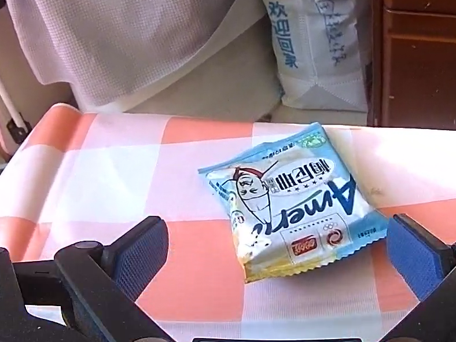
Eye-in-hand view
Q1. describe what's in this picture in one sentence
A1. an open black gripper faces a light blue and white snack packet lying on an orange and white checked cloth, with a pale draped fabric, a white bag with blue printing and some brown furniture behind it.

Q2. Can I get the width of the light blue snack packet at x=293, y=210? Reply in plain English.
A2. The span of the light blue snack packet at x=293, y=210 from edge to edge is 6.1cm.

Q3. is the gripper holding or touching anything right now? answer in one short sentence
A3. no, the gripper is open and isn't holding anything.

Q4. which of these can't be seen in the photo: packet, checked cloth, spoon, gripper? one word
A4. spoon

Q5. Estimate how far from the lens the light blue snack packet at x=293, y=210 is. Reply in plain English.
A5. The depth at the light blue snack packet at x=293, y=210 is 19.0cm.

